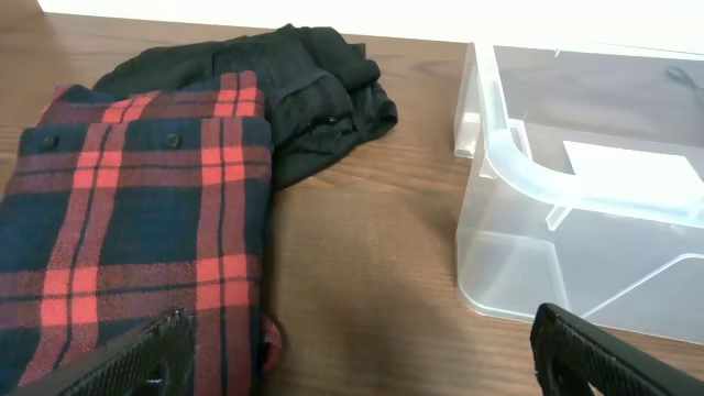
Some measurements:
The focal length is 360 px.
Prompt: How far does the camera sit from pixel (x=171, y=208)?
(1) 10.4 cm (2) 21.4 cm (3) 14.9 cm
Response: 2

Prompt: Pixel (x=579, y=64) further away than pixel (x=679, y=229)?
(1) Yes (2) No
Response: 1

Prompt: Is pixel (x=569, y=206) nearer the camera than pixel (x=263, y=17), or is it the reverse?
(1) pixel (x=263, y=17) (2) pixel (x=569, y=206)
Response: 2

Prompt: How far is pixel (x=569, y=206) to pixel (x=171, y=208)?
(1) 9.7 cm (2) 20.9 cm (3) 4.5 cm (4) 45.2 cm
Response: 2

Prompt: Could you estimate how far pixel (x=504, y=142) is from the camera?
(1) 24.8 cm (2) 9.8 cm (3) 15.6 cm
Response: 3

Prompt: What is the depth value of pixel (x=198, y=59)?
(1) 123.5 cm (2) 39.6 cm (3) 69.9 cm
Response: 2

